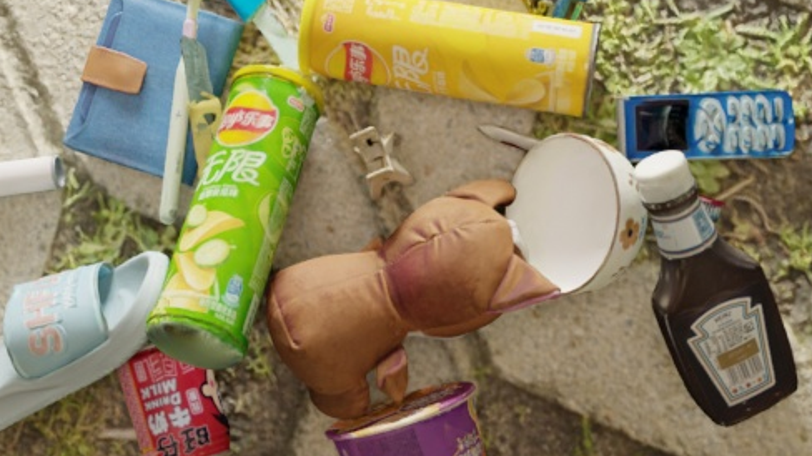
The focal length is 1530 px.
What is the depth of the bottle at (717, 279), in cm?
103.7
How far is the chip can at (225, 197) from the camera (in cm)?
107.4
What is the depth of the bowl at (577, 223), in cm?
107.6
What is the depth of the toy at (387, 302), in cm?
107.1
